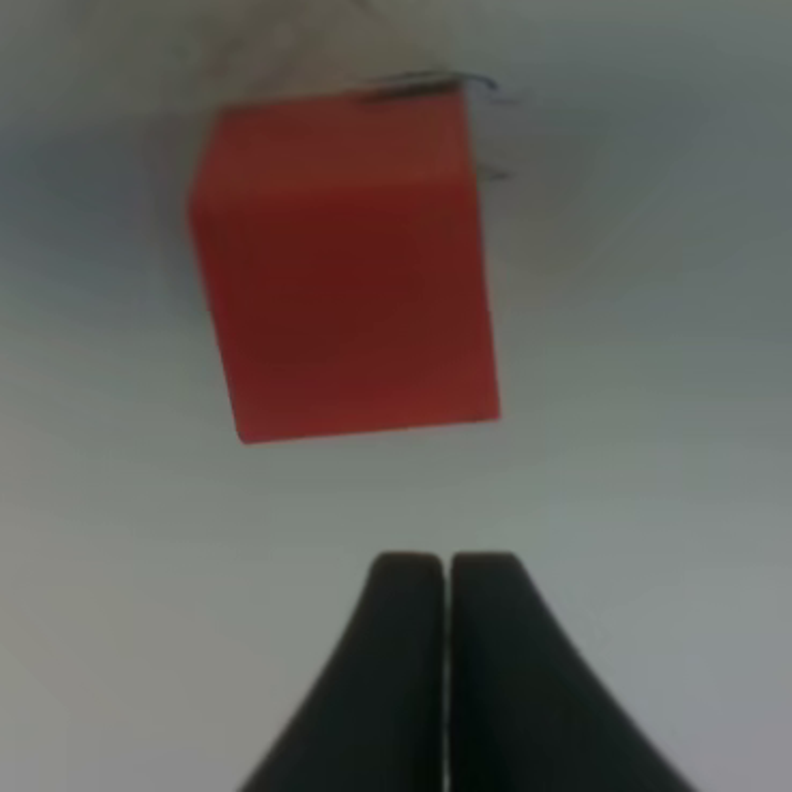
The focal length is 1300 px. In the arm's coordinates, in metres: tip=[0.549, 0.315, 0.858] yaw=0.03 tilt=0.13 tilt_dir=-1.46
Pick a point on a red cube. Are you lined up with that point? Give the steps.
Red cube: at (333, 207)
Going straight down, the gripper lands at: (436, 261)
Gap right in the picture ≈ -0.014 m
Gap up in the picture ≈ 0.008 m
Picture right, in the arm's axes = (cos(yaw), sin(yaw)) = (cos(0.03), sin(0.03)) = (1.000, 0.030)
Picture up, in the arm's axes = (-sin(yaw), cos(yaw)) = (-0.030, 1.000)
Move = gap right × picture right + gap up × picture up = -0.014 × (1.000, 0.030) + 0.008 × (-0.030, 1.000) = (-0.014, 0.008) m
New position = tip + move = (0.549, 0.315) + (-0.014, 0.008) = (0.535, 0.323) m
Length of the move = √((-0.014)² + 0.008²) = 0.016 m
Lined up (within 0.02 m)? 0.016 < 0.02, so yes
